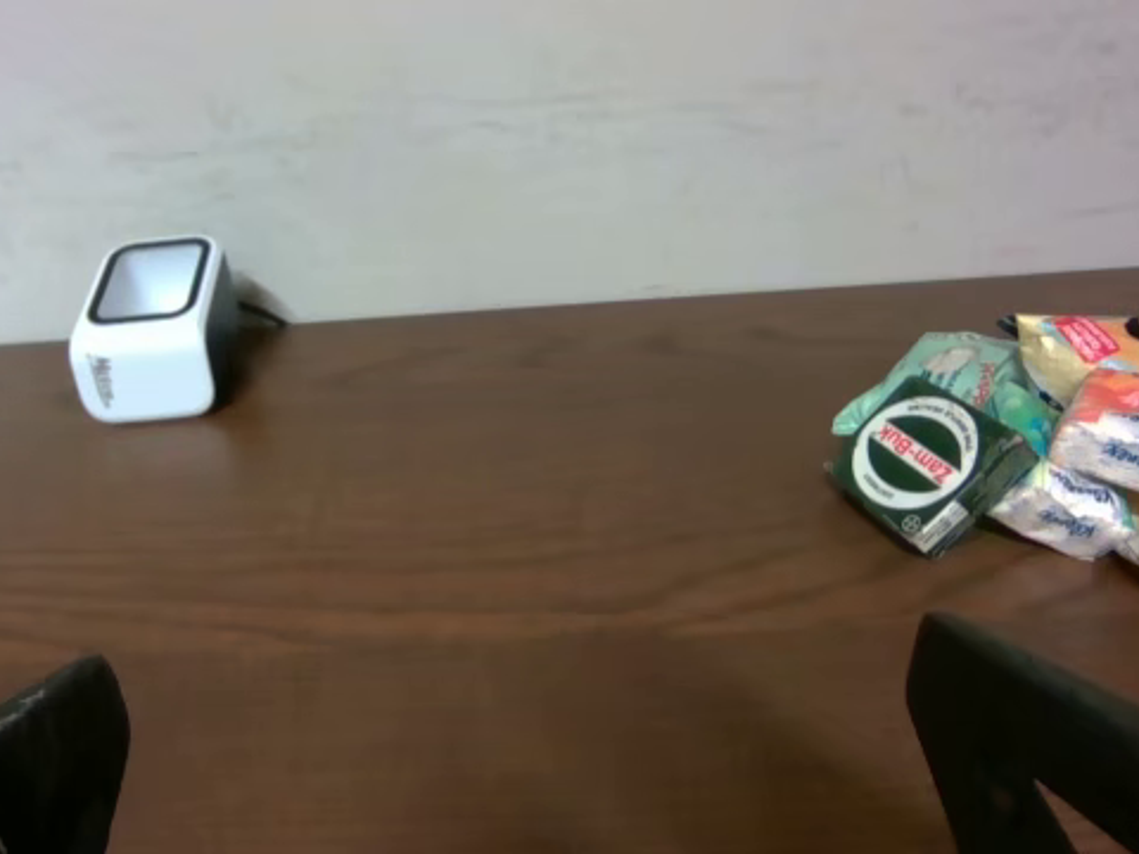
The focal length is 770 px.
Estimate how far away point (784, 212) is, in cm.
56.6
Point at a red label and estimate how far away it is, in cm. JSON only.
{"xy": [1087, 340], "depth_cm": 36.8}
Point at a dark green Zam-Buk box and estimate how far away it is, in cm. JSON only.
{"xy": [931, 463], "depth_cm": 33.6}
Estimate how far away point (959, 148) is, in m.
0.539
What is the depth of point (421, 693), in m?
0.300
